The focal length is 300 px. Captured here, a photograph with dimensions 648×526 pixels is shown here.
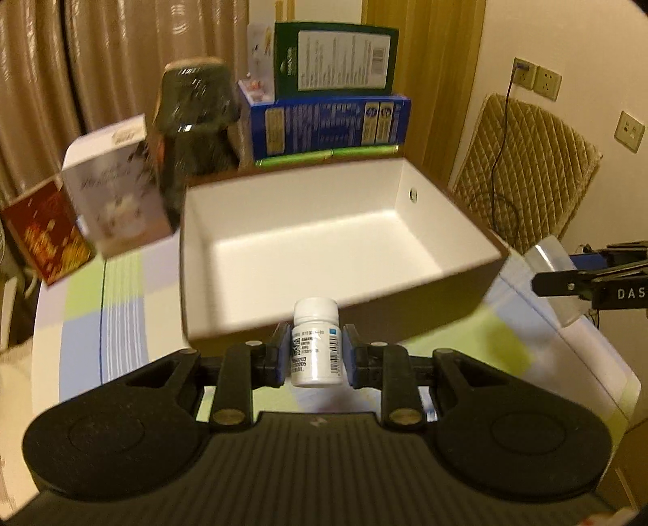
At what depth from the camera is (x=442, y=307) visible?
31.1cm

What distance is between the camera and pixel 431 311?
0.310m

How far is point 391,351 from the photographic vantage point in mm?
94

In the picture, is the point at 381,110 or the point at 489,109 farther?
the point at 489,109

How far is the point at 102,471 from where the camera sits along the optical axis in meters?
0.035

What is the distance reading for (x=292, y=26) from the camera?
1.066 ft

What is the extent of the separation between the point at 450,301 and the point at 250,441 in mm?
303

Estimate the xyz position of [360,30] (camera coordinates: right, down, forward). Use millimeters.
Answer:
(63, -344, 356)

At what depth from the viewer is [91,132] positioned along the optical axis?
0.956m

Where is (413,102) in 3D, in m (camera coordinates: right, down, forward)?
(0.273, -0.454, 0.759)

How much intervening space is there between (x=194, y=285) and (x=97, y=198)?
22.6 cm

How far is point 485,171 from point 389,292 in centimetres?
85.0

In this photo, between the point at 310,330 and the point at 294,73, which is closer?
the point at 310,330

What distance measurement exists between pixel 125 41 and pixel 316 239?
1.163m

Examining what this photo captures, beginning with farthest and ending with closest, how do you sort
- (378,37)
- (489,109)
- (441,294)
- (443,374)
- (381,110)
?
(489,109) → (381,110) → (378,37) → (441,294) → (443,374)

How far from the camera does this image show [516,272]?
0.437 m

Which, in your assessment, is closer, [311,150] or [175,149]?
[175,149]

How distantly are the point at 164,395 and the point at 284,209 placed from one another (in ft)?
1.328

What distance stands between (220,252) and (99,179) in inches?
8.55

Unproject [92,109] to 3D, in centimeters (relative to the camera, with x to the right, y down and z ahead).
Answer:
(-96.1, -64.0, 89.6)

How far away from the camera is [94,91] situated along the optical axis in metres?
0.851

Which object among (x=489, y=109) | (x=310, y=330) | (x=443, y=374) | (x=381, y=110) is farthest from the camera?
(x=489, y=109)

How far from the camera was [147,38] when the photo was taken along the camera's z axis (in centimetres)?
82.4
